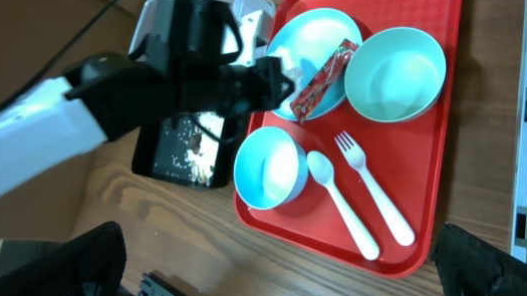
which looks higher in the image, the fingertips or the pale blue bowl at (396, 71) The pale blue bowl at (396, 71)
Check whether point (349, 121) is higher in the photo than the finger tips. Yes
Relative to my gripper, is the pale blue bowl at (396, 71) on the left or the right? Right
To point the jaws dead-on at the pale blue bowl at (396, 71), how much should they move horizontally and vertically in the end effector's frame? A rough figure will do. Right: 15 centimeters, then down: 5 centimeters
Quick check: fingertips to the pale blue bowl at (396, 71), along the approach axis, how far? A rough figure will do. 35 centimeters
